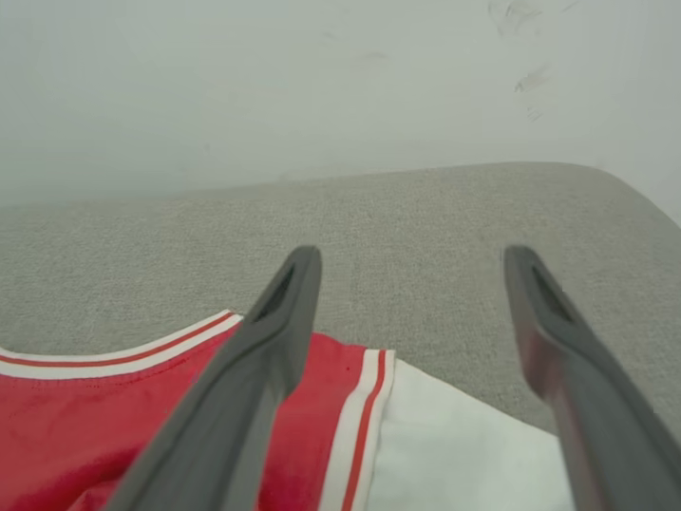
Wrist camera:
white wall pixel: column 277, row 38
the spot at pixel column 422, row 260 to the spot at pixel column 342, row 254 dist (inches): 2.2
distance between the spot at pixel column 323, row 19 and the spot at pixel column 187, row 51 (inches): 6.4
